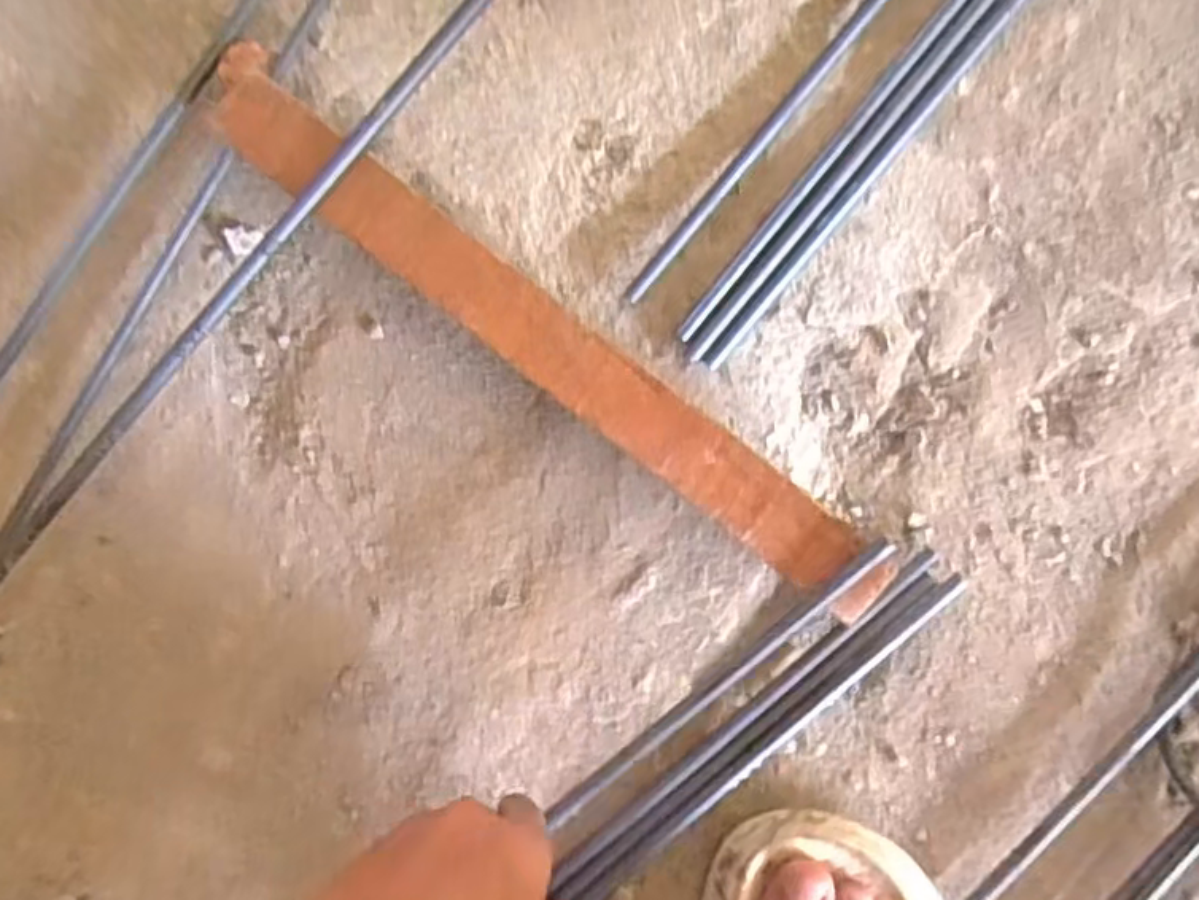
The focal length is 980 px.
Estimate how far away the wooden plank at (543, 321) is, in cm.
44.1
